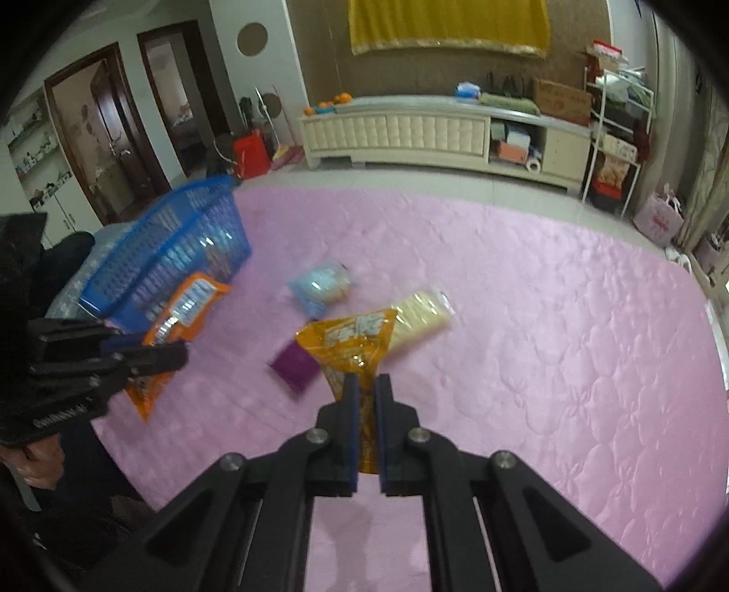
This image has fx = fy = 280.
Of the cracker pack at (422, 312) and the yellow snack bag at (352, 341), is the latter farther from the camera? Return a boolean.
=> False
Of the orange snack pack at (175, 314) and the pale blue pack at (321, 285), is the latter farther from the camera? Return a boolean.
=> True
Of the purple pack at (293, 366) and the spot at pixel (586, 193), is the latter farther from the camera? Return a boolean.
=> True
